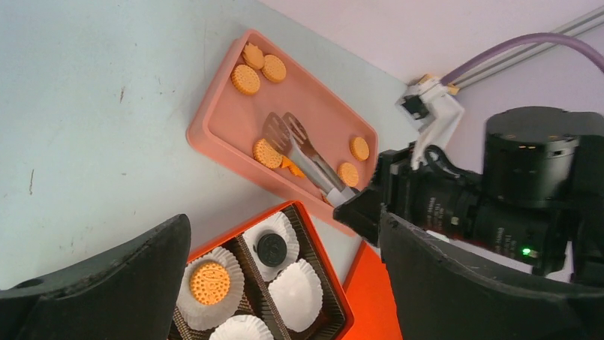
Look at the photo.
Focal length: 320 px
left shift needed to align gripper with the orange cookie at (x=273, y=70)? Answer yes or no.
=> yes
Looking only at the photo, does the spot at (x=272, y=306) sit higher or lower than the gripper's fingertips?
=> lower
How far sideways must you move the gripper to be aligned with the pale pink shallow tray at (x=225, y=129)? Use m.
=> 0.085 meters left
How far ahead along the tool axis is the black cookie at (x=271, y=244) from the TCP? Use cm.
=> 13.8 centimeters
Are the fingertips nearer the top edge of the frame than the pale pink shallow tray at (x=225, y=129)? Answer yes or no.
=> no
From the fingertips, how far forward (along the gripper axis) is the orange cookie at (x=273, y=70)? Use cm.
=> 39.8 centimeters
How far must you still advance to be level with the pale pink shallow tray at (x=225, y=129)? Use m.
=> 0.267 meters
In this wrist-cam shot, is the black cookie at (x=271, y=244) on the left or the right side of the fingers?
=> left
